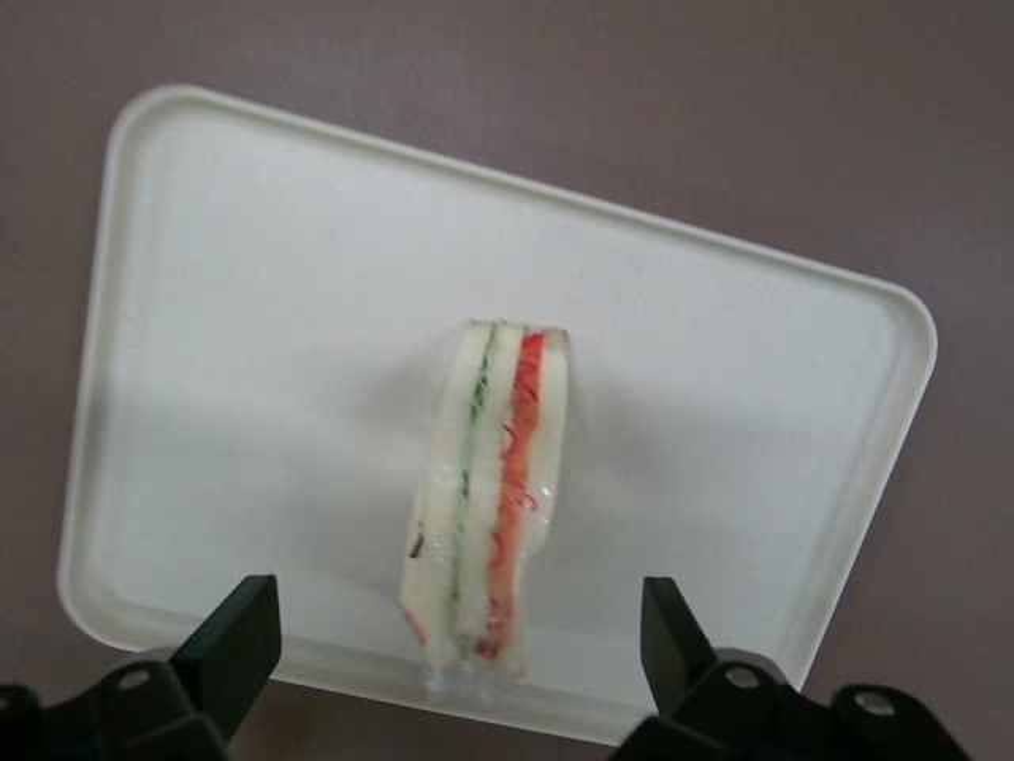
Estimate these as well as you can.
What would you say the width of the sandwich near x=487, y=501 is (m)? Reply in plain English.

The real-world width of the sandwich near x=487, y=501 is close to 0.055 m.

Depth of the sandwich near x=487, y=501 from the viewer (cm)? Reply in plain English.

The sandwich near x=487, y=501 is at a depth of 24.1 cm.

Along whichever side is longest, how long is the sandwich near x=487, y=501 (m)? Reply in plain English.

Tip to tip, the sandwich near x=487, y=501 measures about 0.150 m.

